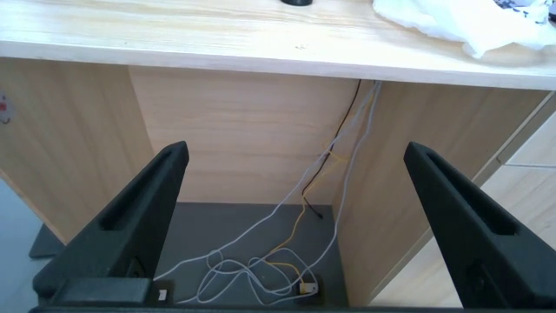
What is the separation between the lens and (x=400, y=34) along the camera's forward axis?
1.238ft

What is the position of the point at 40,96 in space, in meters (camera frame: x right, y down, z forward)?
(-0.418, -0.123, 0.512)

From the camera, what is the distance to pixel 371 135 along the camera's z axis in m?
0.877

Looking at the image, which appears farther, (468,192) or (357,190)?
(357,190)

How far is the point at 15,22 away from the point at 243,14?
0.262m

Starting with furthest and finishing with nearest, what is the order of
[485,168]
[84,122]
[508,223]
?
[84,122], [485,168], [508,223]

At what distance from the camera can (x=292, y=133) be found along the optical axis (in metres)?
0.983

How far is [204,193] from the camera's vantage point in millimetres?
1230

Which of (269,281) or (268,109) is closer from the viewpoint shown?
(268,109)

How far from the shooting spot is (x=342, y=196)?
1.131m

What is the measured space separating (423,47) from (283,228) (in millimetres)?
948

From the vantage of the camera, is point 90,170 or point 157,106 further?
point 157,106

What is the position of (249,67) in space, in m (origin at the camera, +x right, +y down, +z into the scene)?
(-0.026, -0.107, 0.314)

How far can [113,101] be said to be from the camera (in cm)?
74.8

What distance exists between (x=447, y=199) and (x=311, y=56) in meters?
0.255

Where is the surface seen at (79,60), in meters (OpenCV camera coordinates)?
(-0.208, -0.112, 0.306)

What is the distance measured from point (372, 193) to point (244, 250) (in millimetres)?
551

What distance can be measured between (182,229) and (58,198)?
0.620 m

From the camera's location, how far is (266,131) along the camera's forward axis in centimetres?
98.1

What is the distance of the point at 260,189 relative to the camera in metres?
1.202

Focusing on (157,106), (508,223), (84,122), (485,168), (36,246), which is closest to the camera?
(508,223)

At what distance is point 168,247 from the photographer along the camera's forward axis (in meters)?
1.117

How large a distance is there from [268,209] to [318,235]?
0.238 metres
